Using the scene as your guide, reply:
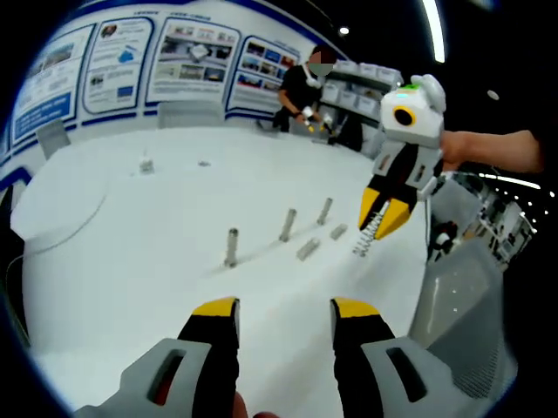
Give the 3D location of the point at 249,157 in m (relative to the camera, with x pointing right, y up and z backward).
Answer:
(-0.114, 0.198, -0.627)

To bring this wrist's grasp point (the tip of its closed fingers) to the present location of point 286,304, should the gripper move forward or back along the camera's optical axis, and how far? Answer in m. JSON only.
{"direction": "forward", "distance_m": 0.093}

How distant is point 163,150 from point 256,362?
25.00 inches

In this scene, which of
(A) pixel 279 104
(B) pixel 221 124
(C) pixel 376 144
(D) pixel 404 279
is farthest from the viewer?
(A) pixel 279 104

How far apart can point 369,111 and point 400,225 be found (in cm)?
258.1

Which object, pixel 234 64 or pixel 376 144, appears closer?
pixel 234 64

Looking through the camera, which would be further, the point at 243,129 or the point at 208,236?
the point at 243,129

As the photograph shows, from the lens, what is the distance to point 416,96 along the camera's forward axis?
0.123m

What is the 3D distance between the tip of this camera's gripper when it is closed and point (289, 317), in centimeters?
10.1

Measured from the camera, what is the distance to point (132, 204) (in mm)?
264

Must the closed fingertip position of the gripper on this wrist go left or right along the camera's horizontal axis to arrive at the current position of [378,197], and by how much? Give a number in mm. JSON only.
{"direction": "right", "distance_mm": 103}

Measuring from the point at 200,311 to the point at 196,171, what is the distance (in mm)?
420

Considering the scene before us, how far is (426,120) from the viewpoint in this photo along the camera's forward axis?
12.9 centimetres

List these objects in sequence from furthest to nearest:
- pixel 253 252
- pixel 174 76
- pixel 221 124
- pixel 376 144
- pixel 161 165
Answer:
pixel 376 144, pixel 174 76, pixel 221 124, pixel 161 165, pixel 253 252

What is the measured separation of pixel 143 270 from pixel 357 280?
314mm

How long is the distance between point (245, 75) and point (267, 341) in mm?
2538

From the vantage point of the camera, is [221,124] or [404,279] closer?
[404,279]

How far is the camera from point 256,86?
6.678ft

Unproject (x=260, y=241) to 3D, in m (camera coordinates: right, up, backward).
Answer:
(-0.034, -0.045, -0.290)

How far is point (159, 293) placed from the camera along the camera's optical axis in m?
0.165

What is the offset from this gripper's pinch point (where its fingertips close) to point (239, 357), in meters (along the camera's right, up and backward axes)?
(-0.045, -0.083, -0.023)

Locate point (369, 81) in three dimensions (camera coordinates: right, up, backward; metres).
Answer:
(1.194, 1.809, -1.852)

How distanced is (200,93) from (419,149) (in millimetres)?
2237

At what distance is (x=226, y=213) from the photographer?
1.070 feet

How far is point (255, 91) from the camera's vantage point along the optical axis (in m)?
2.071

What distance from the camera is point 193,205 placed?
0.320 m

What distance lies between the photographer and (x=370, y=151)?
85.72 inches
